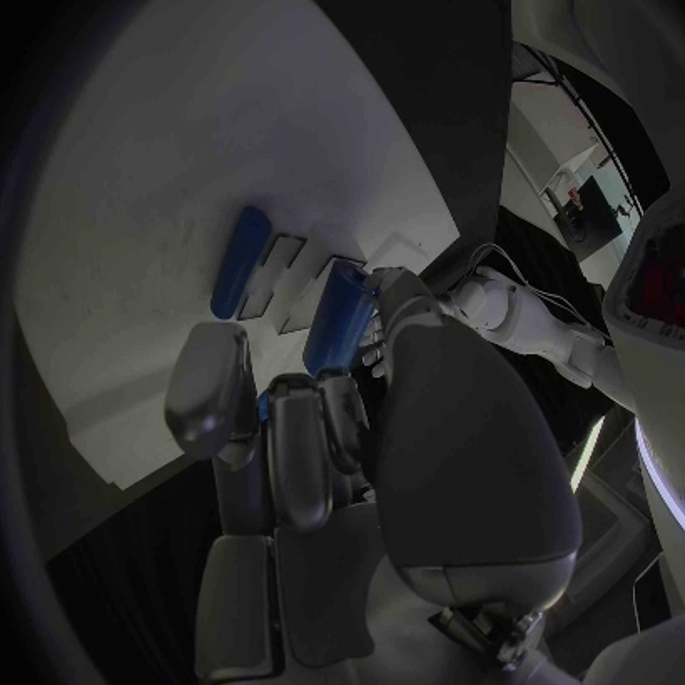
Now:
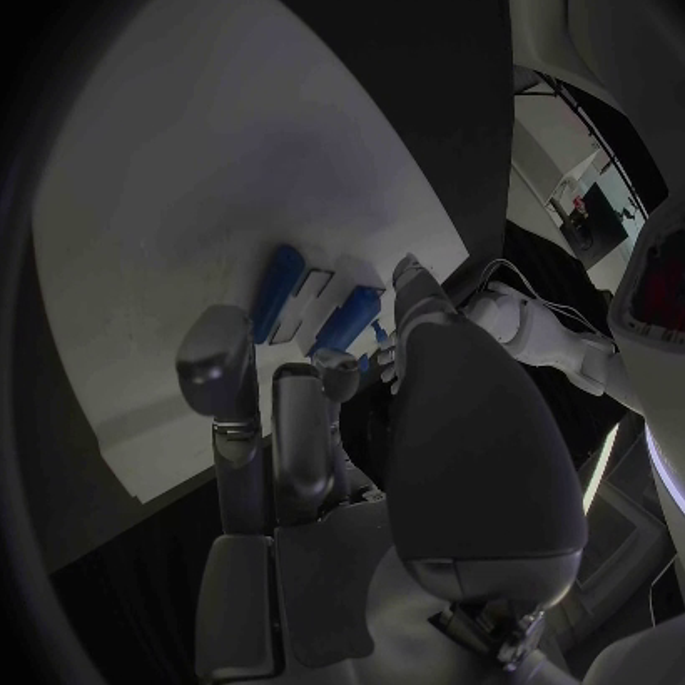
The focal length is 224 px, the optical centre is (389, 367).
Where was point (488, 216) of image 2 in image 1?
[481, 195]
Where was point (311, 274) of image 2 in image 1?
[279, 240]
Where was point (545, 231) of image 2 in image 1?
[539, 220]
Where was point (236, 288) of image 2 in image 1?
[199, 256]
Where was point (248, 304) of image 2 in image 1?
[213, 275]
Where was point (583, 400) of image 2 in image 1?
[571, 391]
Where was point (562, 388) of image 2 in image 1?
[549, 379]
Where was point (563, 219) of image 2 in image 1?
[558, 210]
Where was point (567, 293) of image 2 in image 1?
[558, 282]
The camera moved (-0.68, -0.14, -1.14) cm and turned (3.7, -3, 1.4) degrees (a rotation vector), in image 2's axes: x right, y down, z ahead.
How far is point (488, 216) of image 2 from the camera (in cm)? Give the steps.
Same point in image 1: (481, 195)
Lens distortion: too large to triangulate
Estimated depth ~ 23.8 cm
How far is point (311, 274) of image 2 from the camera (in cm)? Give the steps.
Same point in image 1: (279, 240)
Lens distortion: too large to triangulate
Estimated depth ~ 10.5 cm
